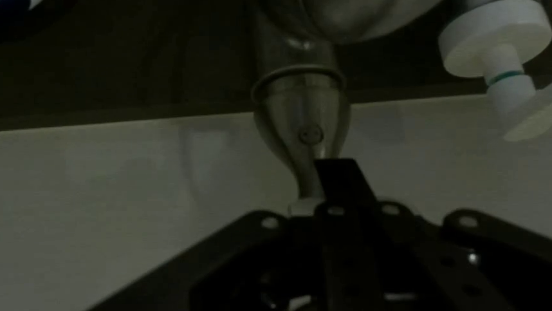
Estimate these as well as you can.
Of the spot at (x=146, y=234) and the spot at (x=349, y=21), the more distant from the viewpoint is the spot at (x=146, y=234).
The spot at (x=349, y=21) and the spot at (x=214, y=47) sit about 22.4 centimetres from each other.
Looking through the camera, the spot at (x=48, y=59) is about 34.0 centimetres away.
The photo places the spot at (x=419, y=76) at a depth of 34.2 centimetres.
